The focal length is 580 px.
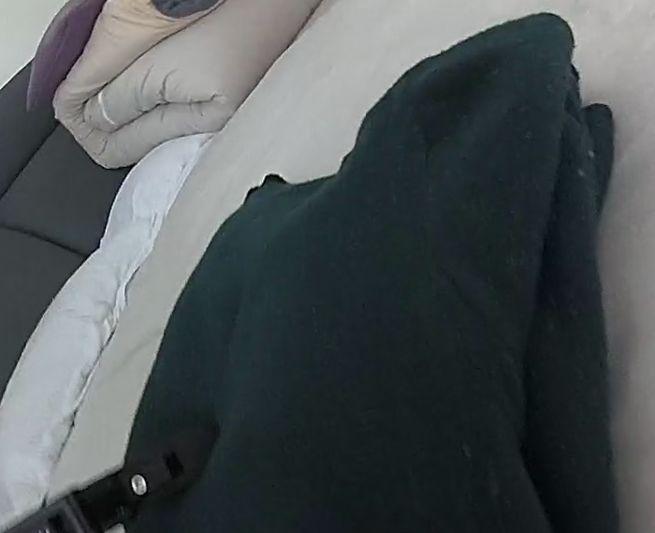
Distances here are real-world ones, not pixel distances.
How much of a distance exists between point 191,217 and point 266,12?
0.788 metres

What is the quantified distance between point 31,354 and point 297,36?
3.366 feet

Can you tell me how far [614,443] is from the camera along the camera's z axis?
124 millimetres

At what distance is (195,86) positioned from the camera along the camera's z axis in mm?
1341

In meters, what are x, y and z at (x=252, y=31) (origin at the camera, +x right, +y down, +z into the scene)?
(-0.198, -0.613, 1.394)

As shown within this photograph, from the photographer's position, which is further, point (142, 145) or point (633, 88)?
point (142, 145)

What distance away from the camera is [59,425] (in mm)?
966

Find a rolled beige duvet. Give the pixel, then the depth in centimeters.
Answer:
(193, 63), 132.8 centimeters

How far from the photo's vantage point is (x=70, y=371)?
105.0cm

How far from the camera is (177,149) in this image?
144.3 cm

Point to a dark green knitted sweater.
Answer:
(408, 314)

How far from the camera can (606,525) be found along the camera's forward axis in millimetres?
107

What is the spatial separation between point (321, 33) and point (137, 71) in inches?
23.81

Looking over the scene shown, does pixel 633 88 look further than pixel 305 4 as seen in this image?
No

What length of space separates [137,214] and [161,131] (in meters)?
0.284

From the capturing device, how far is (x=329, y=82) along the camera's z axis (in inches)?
25.65

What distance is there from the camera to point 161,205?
4.363 ft

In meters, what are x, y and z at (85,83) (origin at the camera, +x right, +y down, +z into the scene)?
(-0.666, -0.546, 1.470)
